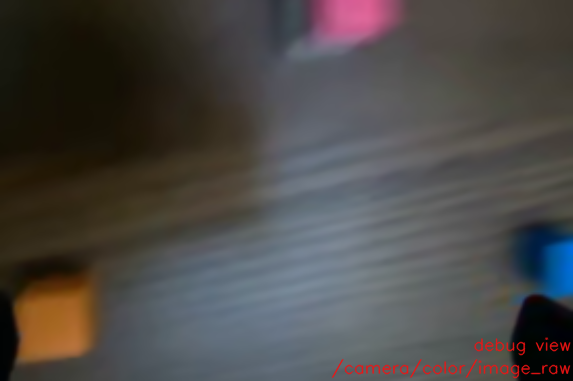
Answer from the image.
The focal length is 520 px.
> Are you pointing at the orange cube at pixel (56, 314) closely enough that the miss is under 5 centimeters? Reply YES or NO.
NO.
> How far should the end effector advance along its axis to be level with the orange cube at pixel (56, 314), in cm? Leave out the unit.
7.2
